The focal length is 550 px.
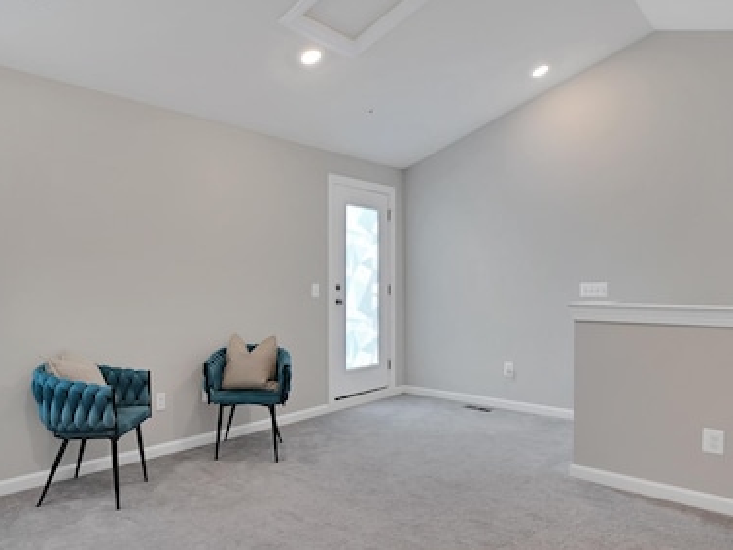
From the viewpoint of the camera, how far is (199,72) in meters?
3.39

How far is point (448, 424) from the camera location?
4767mm

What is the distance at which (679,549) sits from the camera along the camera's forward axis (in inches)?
109

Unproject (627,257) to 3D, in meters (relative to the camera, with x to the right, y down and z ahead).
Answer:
(2.07, -0.14, 4.95)

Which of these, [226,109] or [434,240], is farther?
[434,240]

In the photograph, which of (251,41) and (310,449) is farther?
(310,449)

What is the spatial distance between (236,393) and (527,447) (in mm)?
2164

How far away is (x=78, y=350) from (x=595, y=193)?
4.30m

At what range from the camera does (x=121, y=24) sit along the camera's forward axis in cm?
277

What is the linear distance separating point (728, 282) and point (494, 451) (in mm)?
2163

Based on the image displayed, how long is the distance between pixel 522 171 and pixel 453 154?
0.71m

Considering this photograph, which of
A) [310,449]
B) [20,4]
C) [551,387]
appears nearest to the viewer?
[20,4]

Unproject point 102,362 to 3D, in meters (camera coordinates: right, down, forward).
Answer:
(-1.69, 0.56, 3.22)

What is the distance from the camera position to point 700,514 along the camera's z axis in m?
3.23

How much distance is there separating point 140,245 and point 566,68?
3.78 metres

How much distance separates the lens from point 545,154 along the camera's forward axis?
5.28m

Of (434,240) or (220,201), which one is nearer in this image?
(220,201)

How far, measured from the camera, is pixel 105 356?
324 cm

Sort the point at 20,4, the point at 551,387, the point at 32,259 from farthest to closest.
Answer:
the point at 551,387 > the point at 32,259 > the point at 20,4

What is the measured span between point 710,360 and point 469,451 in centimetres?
155

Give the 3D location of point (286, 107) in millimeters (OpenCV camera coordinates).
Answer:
(-627, -1263, 4116)

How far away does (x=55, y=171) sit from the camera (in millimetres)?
3005

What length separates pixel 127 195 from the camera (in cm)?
339
